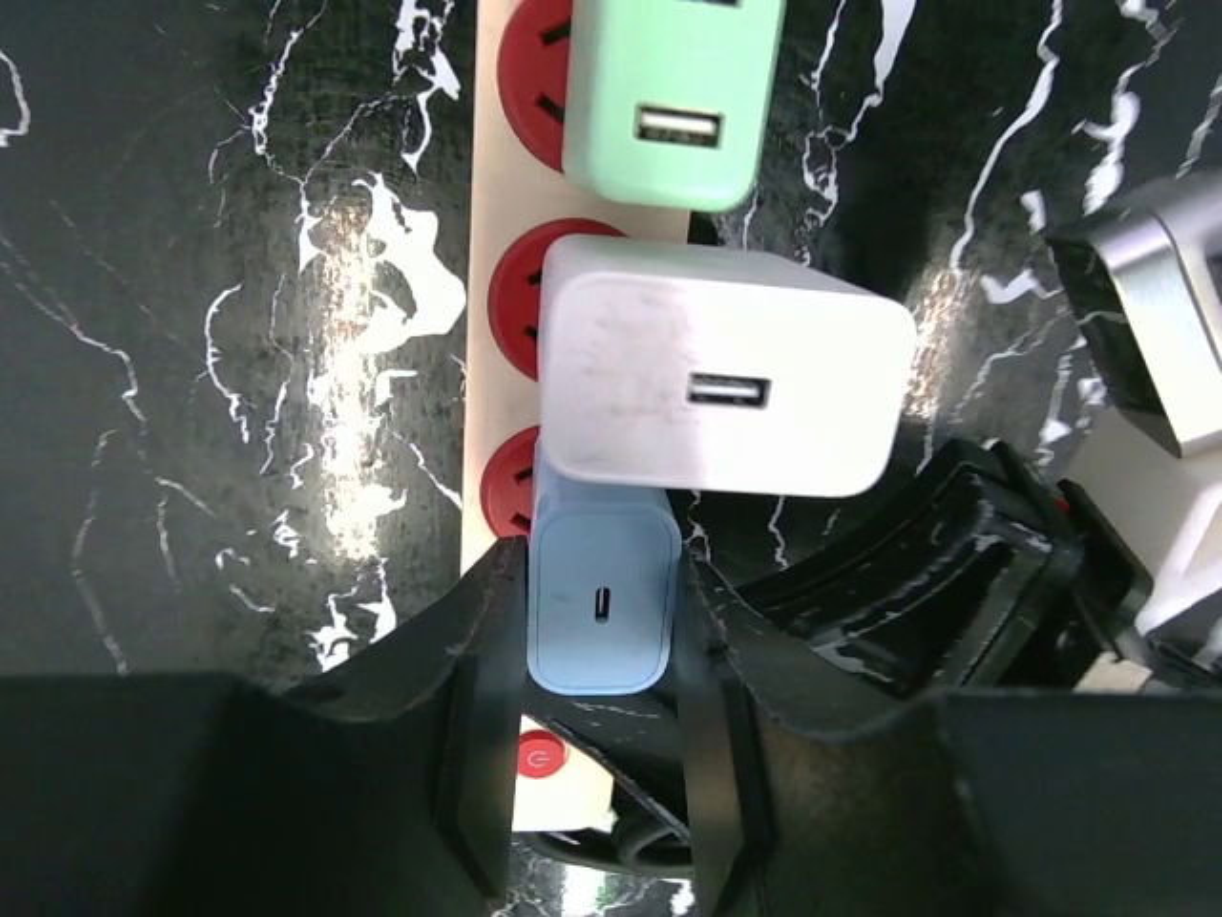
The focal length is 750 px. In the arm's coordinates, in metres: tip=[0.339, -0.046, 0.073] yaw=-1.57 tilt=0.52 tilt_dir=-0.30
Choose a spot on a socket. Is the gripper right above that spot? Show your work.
Socket: pixel (516, 285)
Spot straight below the gripper: (604, 562)
Gap right in the picture: about -0.014 m
Gap up in the picture: about 0.050 m
Picture right, in the arm's axes = (cos(yaw), sin(yaw)) = (cos(-1.57), sin(-1.57)) = (0.001, -1.000)
Picture up, in the arm's axes = (-sin(yaw), cos(yaw)) = (1.000, 0.001)
Move = gap right * picture right + gap up * picture up = -0.014 * (0.001, -1.000) + 0.050 * (1.000, 0.001) = (0.050, 0.014) m
Goal = tip + move = (0.339, -0.046) + (0.050, 0.014) = (0.389, -0.032) m
Distance to move = sqrt(0.050^2 + 0.014^2) = 0.052 m
Lined up (within 0.02 m)? 0.052 >= 0.02, so no
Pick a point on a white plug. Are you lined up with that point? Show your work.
White plug: pixel (701, 367)
Spot straight below the gripper: (604, 562)
Gap right in the picture: about 0.009 m
Gap up in the picture: about 0.047 m
Picture right, in the arm's axes = (cos(yaw), sin(yaw)) = (cos(-1.57), sin(-1.57)) = (0.001, -1.000)
Picture up, in the arm's axes = (-sin(yaw), cos(yaw)) = (1.000, 0.001)
Move = gap right * picture right + gap up * picture up = 0.009 * (0.001, -1.000) + 0.047 * (1.000, 0.001) = (0.047, -0.009) m
Goal = tip + move = (0.339, -0.046) + (0.047, -0.009) = (0.386, -0.055) m
Distance to move = sqrt(0.047^2 + (-0.009)^2) = 0.048 m
Lined up (within 0.02 m)? 0.048 >= 0.02, so no
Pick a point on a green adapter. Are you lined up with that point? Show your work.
Green adapter: pixel (669, 75)
Spot straight below the gripper: (604, 562)
Gap right in the picture: about 0.006 m
Gap up in the picture: about 0.086 m
Picture right, in the arm's axes = (cos(yaw), sin(yaw)) = (cos(-1.57), sin(-1.57)) = (0.001, -1.000)
Picture up, in the arm's axes = (-sin(yaw), cos(yaw)) = (1.000, 0.001)
Move = gap right * picture right + gap up * picture up = 0.006 * (0.001, -1.000) + 0.086 * (1.000, 0.001) = (0.086, -0.006) m
Goal = tip + move = (0.339, -0.046) + (0.086, -0.006) = (0.425, -0.052) m
Distance to move = sqrt(0.086^2 + (-0.006)^2) = 0.086 m
Lined up (within 0.02 m)? 0.086 >= 0.02, so no
